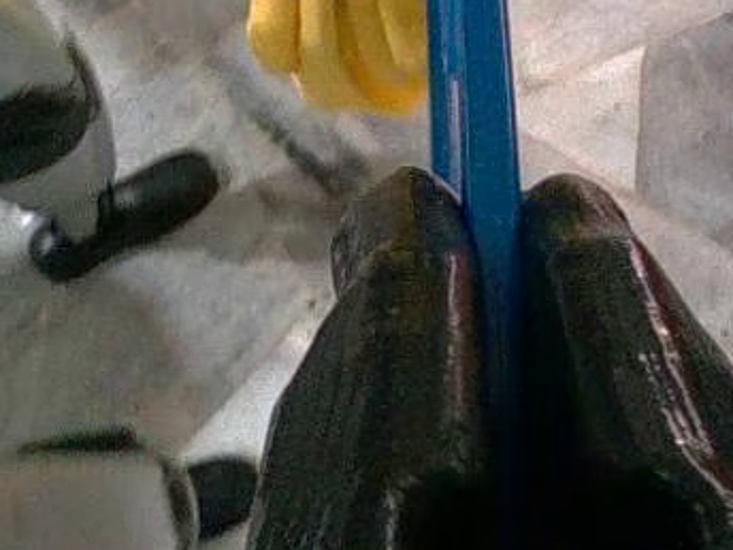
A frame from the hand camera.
**Which of point (30, 9) and point (471, 84) is the camera farther from?**
point (30, 9)

**What distance separates point (180, 393) from the camera?**
about 77.5 centimetres

**Guess how far point (286, 327) is from the lens.**
about 78.4 centimetres

**For this image, determine the depth of point (561, 141).**
about 82.4 centimetres

**From the camera, how far is point (391, 327)?**
about 6.7 centimetres

**Based on this photo, what's the distance between point (471, 84) and point (286, 327)?**
about 69.9 centimetres

**Tell me the distance from the viewpoint to point (52, 499).**
about 34.0 centimetres

